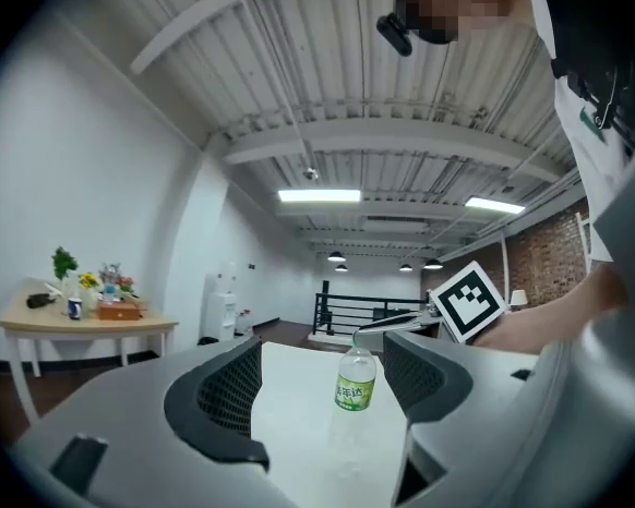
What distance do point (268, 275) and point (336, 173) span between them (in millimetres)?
2901

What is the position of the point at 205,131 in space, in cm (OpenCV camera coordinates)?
(-156.7, -169.7, 170.8)

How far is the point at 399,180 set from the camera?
103.37 inches

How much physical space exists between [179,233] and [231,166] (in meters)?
1.330

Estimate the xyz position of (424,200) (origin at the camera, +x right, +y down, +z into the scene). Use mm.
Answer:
(2338, -1182, 3087)

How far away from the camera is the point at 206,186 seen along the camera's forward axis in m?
1.808

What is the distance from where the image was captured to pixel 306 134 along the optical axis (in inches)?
65.40

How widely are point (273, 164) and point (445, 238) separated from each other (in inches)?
201.13

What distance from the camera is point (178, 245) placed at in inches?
59.31

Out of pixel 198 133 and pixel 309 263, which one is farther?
pixel 309 263

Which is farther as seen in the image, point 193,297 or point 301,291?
point 301,291

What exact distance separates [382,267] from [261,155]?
15.372 feet

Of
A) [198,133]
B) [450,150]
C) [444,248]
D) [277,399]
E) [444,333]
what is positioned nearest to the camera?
[444,333]

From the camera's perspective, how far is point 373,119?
1521 millimetres

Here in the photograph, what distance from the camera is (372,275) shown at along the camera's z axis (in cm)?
517.1

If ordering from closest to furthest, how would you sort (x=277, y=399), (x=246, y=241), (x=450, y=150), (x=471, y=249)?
(x=277, y=399), (x=450, y=150), (x=246, y=241), (x=471, y=249)

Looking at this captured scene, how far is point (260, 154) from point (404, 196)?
286.4 centimetres

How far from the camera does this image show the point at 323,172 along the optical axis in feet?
8.987

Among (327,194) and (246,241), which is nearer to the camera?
(327,194)

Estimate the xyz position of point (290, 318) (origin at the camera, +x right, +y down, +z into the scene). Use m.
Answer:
(-0.937, 2.261, 5.473)

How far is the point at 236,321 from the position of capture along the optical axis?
259.9 centimetres

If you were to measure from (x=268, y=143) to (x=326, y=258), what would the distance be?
4.164 metres

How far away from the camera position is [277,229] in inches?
176.63
